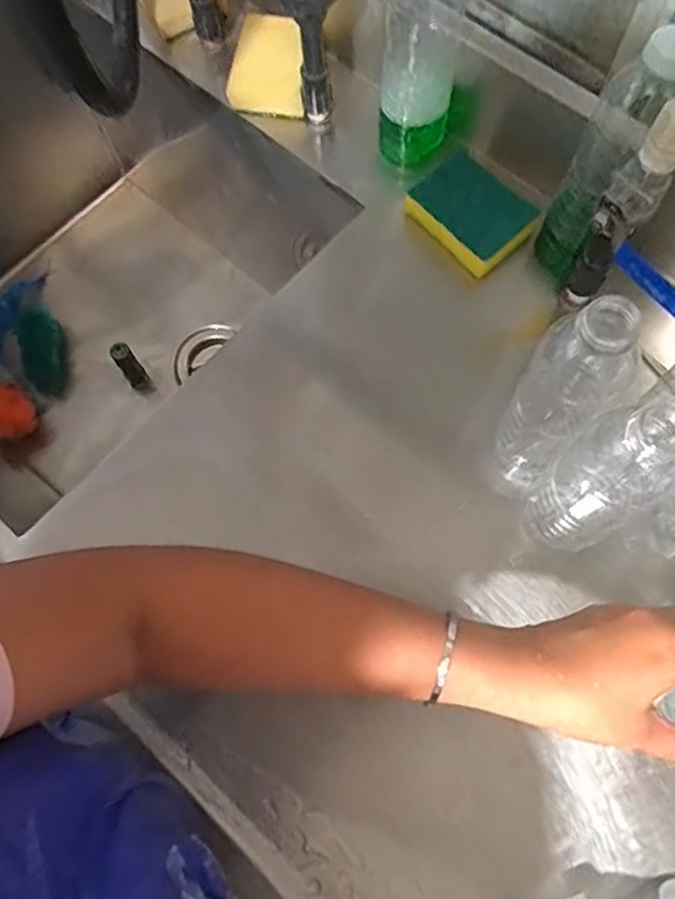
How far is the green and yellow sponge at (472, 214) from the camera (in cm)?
59.2
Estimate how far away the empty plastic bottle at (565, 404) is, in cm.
44.6
